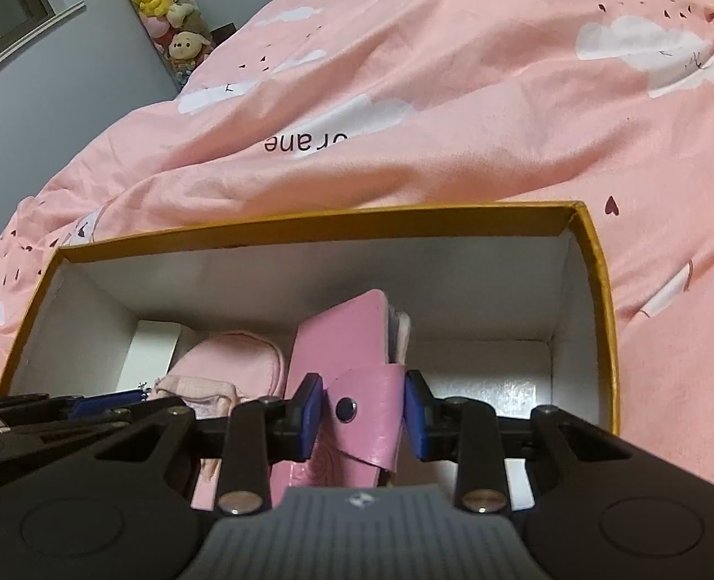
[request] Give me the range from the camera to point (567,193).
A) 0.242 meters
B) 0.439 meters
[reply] A) 0.242 meters
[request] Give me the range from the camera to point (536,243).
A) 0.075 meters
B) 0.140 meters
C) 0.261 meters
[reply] B) 0.140 meters
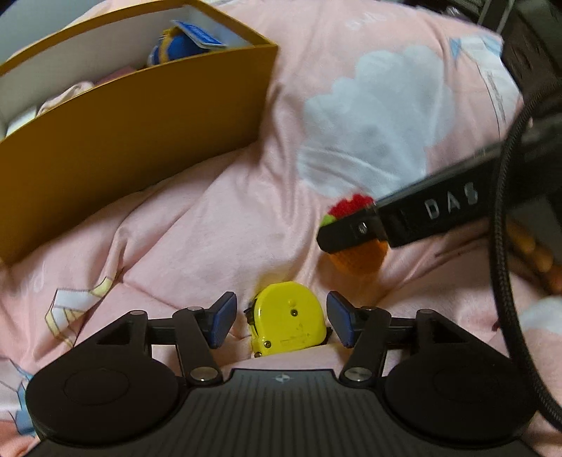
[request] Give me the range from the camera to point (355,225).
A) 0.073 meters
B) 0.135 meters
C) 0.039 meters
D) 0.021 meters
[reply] B) 0.135 meters
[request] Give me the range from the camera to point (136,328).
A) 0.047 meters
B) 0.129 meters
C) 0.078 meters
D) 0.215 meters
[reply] C) 0.078 meters
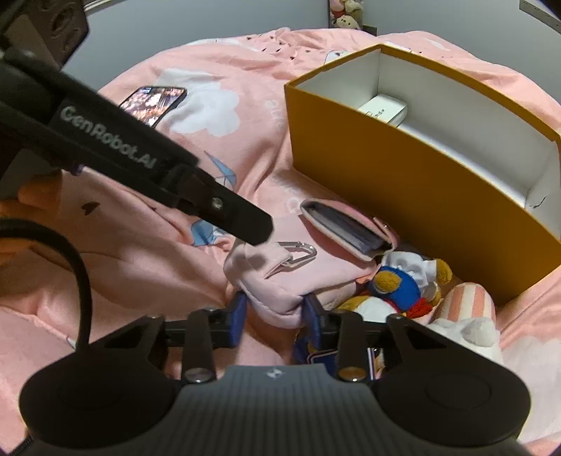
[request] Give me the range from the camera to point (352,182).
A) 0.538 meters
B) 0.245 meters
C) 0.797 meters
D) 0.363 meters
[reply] B) 0.245 meters
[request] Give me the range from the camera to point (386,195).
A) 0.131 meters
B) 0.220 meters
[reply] B) 0.220 meters
